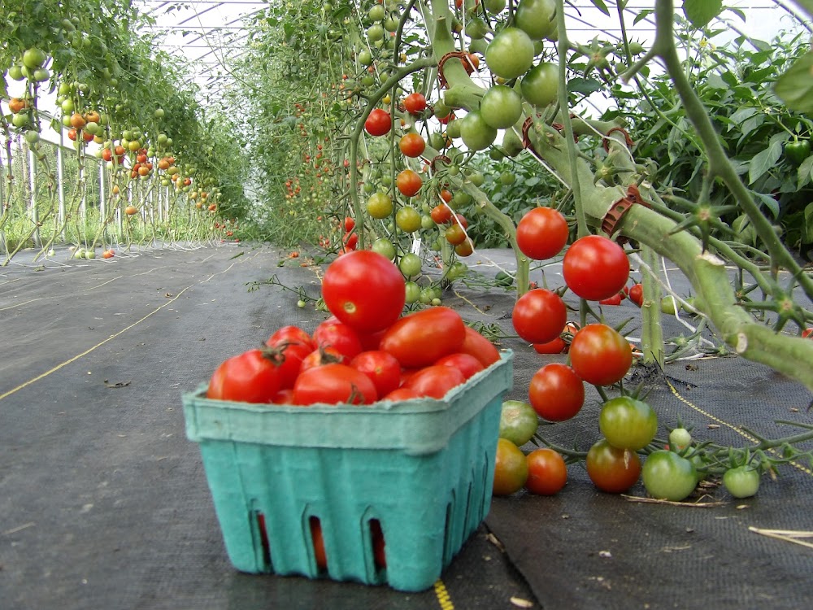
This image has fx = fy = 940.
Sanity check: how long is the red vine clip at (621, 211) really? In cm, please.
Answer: Best guess, 2.7 centimetres.
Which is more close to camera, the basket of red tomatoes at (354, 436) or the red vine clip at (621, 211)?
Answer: That would be the basket of red tomatoes.
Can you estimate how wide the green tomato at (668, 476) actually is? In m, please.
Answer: My estimate is 0.027 metres.
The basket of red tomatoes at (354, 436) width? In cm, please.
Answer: Just about 11.3 centimetres.
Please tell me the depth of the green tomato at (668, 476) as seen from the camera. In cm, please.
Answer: 44.8 centimetres or so.
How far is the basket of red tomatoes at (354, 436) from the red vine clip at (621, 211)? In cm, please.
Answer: They're about 18.8 centimetres apart.
